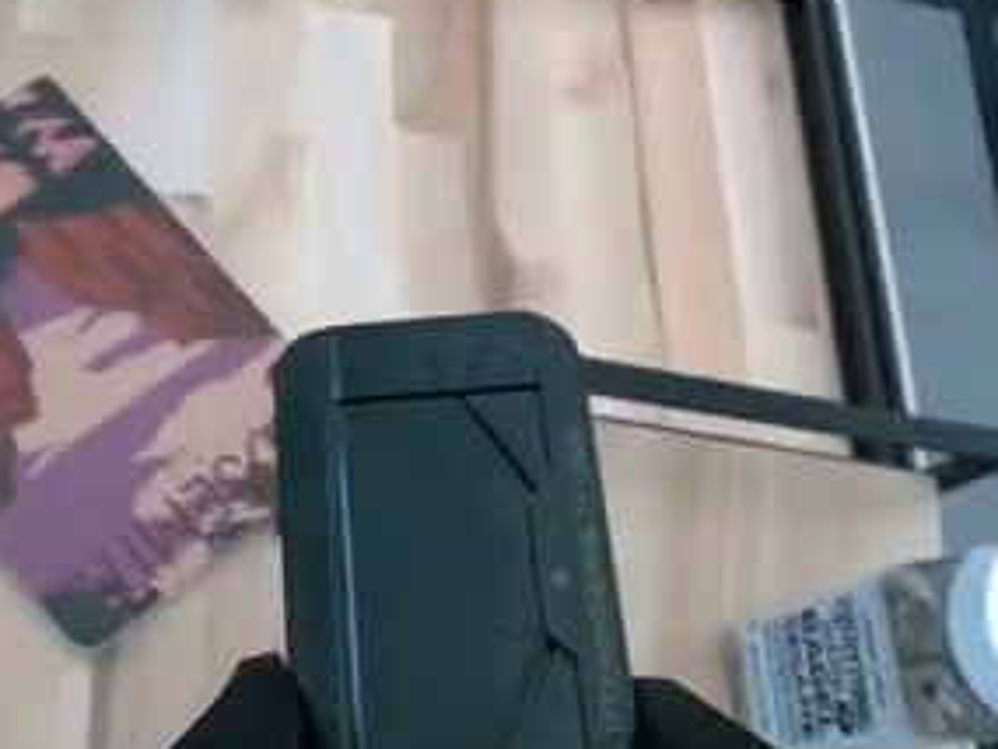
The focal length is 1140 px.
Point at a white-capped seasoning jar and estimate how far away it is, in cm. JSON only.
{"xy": [996, 642], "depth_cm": 23.8}
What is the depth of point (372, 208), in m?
0.527
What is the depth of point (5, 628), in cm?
43.6
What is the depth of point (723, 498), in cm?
35.5
